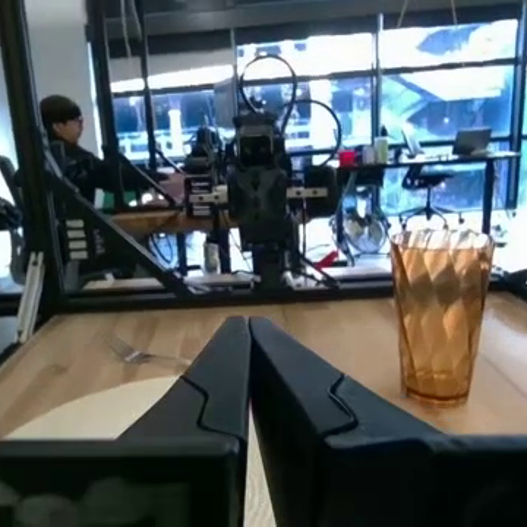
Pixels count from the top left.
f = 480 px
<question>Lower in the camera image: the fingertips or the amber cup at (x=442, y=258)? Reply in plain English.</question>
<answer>The fingertips are lower in the camera image.</answer>
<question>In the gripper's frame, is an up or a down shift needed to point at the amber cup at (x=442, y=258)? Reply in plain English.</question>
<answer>It's down in the gripper's frame.</answer>
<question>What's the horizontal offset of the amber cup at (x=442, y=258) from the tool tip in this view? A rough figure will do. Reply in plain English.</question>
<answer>Should be 19cm to the right.</answer>
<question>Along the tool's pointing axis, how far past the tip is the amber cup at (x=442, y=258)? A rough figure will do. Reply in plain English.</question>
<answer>29cm from the fingertips.</answer>
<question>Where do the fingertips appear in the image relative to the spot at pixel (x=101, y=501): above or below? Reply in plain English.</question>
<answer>The fingertips appear above the spot at pixel (x=101, y=501) in the image.</answer>
